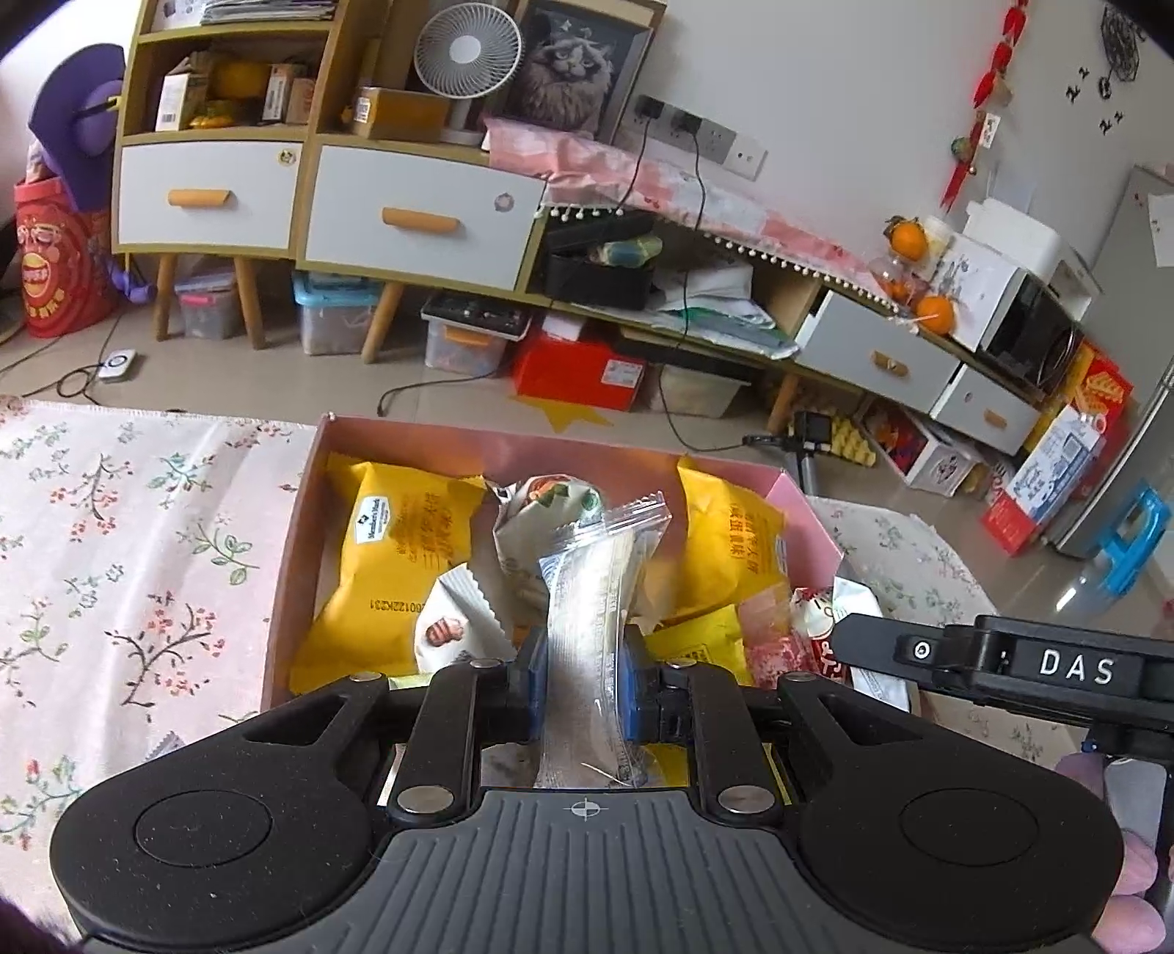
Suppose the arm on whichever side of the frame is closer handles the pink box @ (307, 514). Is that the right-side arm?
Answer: No
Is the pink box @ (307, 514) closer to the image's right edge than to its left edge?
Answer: No
